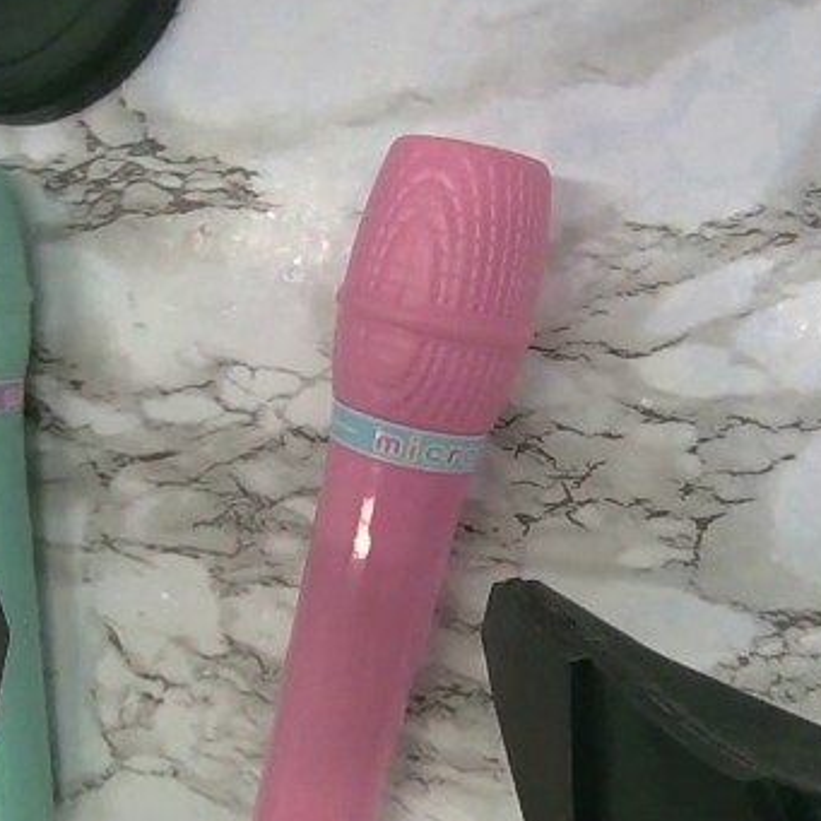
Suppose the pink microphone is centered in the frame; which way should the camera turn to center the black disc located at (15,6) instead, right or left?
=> left
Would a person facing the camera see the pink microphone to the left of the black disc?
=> yes
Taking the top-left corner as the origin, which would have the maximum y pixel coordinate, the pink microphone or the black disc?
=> the pink microphone
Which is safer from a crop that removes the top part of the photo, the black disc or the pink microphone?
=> the pink microphone
